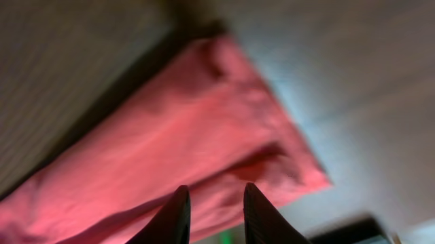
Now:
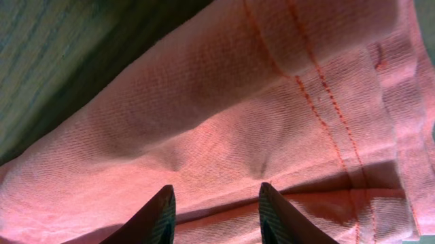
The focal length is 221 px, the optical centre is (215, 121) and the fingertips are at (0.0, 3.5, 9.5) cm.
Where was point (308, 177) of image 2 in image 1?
[237, 158]
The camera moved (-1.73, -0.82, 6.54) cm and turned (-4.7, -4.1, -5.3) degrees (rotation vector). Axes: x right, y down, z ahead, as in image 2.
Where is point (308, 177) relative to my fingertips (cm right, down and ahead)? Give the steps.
In image 1: (237, 158)
Lens distortion: small
Corrected for the turn = (237, 158) rotated by (4.7, 4.1, 5.3) degrees = (250, 142)
Disparity in x = 250 − 308 = -58 px
Pixels from centre = 250 − 215 = 35 px
Depth = (focal length × move right − pixels from centre × move ahead) ÷ disparity = (221 × (-1.73) − 35 × 6.54) ÷ (-58) = (-382.33 − 228.9) ÷ (-58) = -611.23 ÷ (-58) = 10.5 cm
Right of the camera = (x − centre x) × depth ÷ focal length = (308 − 215) × 10.5 ÷ 221 = 4.4 cm
Down from the camera = (y − centre y) × depth ÷ focal length = (177 − 121) × 10.5 ÷ 221 = 2.7 cm
From the fingertips = (right, down, depth) − fingertips = (4.4, 2.7, 10.5) − (0.0, 3.5, 9.5) = (4.4, -0.8, 1.0) cm
Between the fingers? maybe
